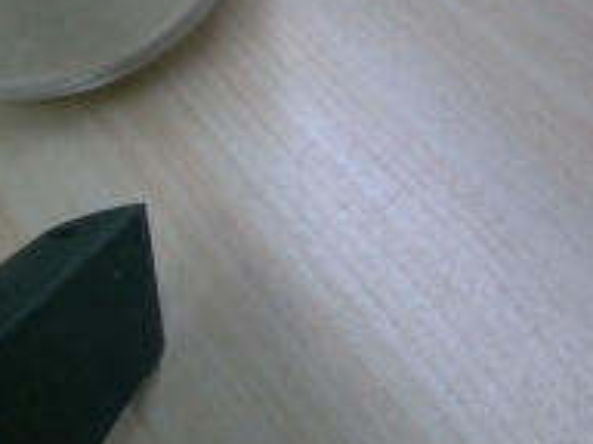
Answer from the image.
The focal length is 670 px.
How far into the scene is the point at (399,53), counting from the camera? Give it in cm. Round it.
15 cm
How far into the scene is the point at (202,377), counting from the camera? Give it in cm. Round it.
13 cm
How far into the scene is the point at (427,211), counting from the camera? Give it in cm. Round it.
13 cm
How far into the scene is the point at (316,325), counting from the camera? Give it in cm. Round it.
13 cm
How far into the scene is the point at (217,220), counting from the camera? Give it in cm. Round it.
14 cm
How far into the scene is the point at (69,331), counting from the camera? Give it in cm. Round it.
8 cm
